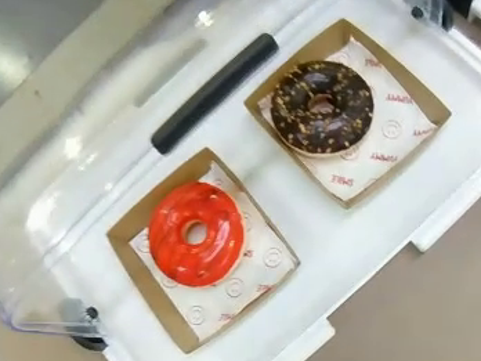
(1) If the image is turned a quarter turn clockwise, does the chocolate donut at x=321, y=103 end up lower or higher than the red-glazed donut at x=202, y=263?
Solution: Lower
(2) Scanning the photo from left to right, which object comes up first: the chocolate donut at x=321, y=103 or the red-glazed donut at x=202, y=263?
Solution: The red-glazed donut
